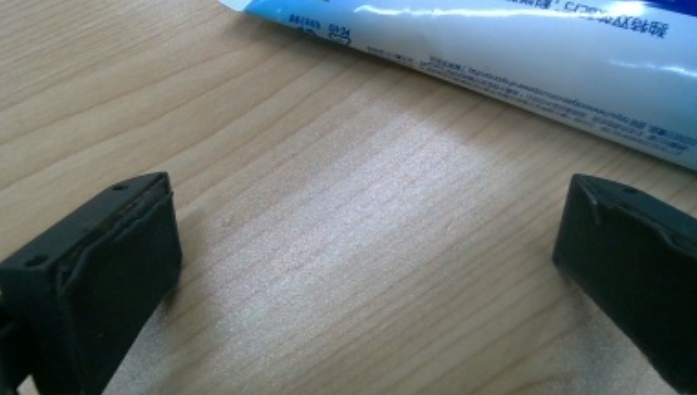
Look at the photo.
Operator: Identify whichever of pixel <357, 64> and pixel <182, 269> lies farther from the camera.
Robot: Farther: pixel <357, 64>
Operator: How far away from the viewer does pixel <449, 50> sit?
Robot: 10.5 cm.
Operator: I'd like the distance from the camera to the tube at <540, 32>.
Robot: Close to 9.7 cm.
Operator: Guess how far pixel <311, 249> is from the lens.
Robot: I'd estimate 10.1 cm.
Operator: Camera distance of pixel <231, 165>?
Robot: Maybe 10.9 cm.
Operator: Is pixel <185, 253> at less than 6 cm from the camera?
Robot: no
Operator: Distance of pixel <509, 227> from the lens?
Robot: 10.5 cm from the camera.
